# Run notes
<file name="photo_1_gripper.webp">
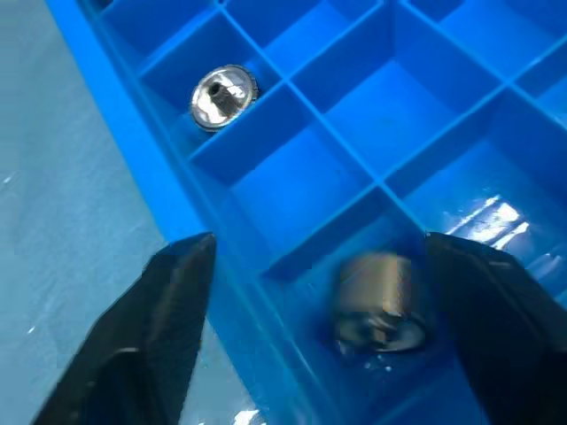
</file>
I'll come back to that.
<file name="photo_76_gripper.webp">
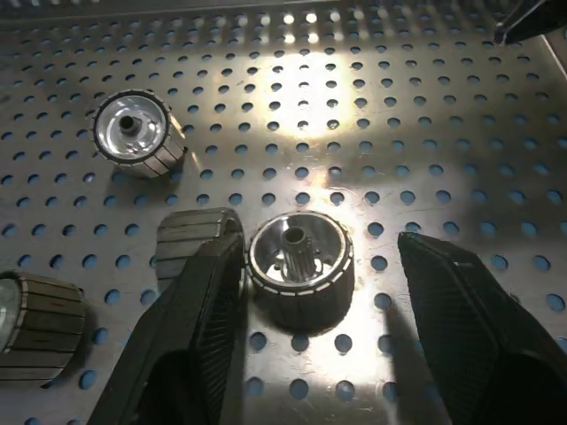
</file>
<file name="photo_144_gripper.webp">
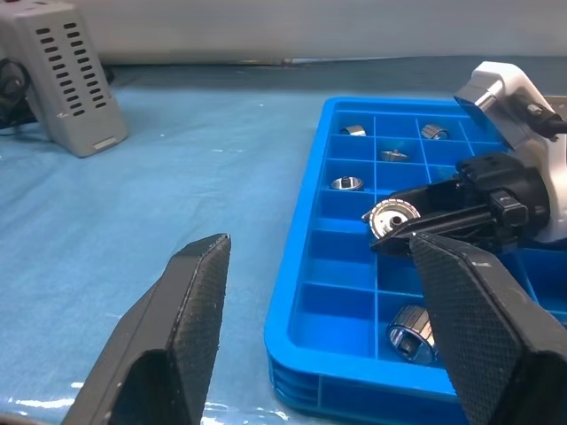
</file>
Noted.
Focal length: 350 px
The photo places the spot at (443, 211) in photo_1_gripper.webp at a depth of 13.6 centimetres.
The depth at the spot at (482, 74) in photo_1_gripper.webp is 12.0 centimetres.
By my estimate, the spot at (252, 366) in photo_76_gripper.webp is 11.5 centimetres from the camera.
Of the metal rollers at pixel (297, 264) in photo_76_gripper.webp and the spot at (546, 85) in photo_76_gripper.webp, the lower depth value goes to the metal rollers at pixel (297, 264) in photo_76_gripper.webp.
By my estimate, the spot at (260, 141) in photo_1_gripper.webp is 15.9 centimetres from the camera.
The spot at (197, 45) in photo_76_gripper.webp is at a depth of 21.0 centimetres.
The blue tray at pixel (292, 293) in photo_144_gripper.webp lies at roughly 21.2 centimetres from the camera.
